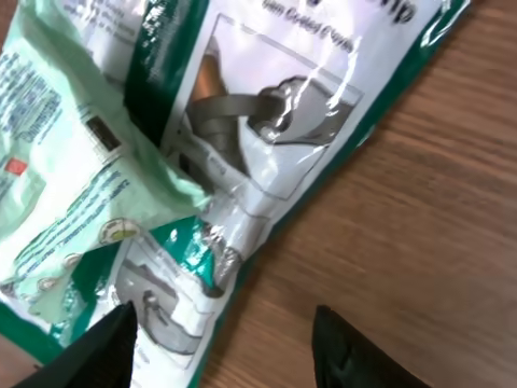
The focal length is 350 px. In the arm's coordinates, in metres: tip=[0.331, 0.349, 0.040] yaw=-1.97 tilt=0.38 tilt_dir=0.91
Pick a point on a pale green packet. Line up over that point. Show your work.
Pale green packet: at (72, 184)
Spot straight below the gripper: (268, 244)
Offset right in the image ≈ -0.047 m
Offset up in the image ≈ 0.032 m
Image right, in the arm's axes = (cos(yaw), sin(yaw)) = (cos(-1.97), sin(-1.97)) = (-0.389, -0.921)
Image up, in the arm's axes = (-sin(yaw), cos(yaw)) = (0.921, -0.389)
Move = offset right × image right + offset up × image up = -0.047 × (-0.389, -0.921) + 0.032 × (0.921, -0.389) = (0.048, 0.031) m
Goal = tip + move = (0.331, 0.349) + (0.048, 0.031) = (0.379, 0.380) m
Length of the move = √(0.048² + 0.031²) = 0.057 m
Already lined up (within 0.02 m)? 0.057 ≥ 0.02, so no
